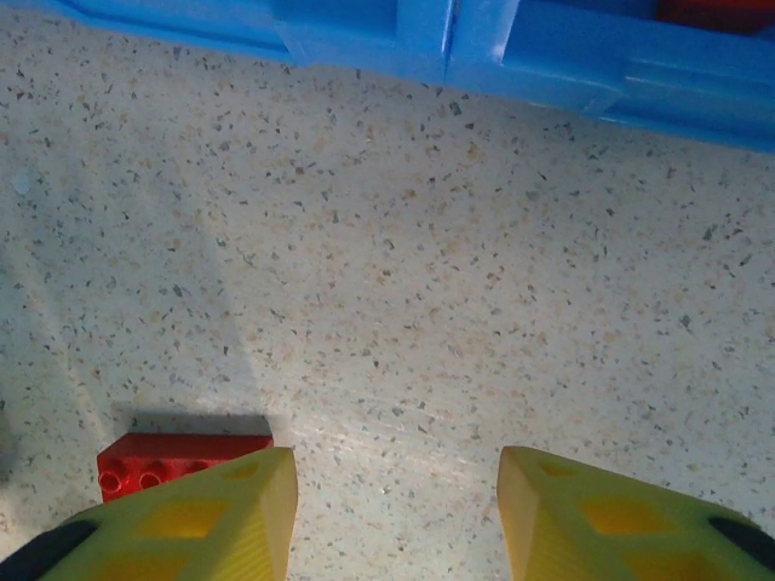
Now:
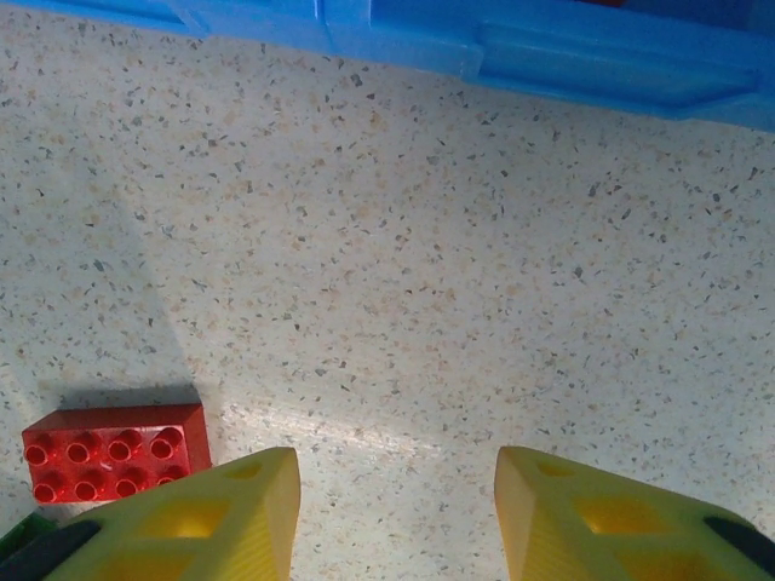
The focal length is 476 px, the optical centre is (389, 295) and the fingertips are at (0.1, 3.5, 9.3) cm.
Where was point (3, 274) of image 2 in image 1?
[84, 295]
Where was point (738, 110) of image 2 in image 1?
out of view
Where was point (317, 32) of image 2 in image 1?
[435, 63]
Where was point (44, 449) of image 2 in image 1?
[117, 476]
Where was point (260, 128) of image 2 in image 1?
[350, 157]
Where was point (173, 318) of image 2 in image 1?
[249, 348]
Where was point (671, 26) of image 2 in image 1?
out of view
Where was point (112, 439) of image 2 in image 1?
[182, 469]
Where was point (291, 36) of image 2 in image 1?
[400, 66]
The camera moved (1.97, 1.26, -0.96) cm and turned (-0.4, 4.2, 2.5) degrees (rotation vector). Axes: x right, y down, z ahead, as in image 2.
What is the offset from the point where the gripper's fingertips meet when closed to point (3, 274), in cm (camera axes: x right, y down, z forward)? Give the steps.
Same point in image 1: (84, 295)
Lens distortion: small
Corrected for the turn = (84, 295) rotated by (0.4, -4.2, -2.5) degrees = (33, 306)
Shift in y = 306 - 274 = 32 px
Pixels from centre = 306 - 295 = 11 px
Depth = (focal length · move down - pixels from centre · move ahead) / shift = (476 · 1.26 - 11 · (-0.96)) / 32 = (599.76 - (-10.56)) / 32 = 610.32 / 32 = 19.1 cm
Right of the camera ≈ -15.7 cm
Down from the camera ≈ -0.9 cm
Offset = (right, down, depth) - fingertips = (-15.7, -0.9, 19.1) - (0.1, 3.5, 9.3) = (-15.8, -4.4, 9.8) cm
Between the fingers? no
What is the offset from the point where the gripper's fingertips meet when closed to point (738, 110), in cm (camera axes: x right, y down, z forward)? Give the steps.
Same point in image 1: out of view, so can't triangulate
Estimated depth ≈ 13.4 cm
Right of the camera ≈ 10.0 cm
Down from the camera ≈ -5.3 cm
Offset = (right, down, depth) - fingertips = (10.0, -5.3, 13.4) - (0.1, 3.5, 9.3) = (9.9, -8.8, 4.1) cm
Between the fingers? no
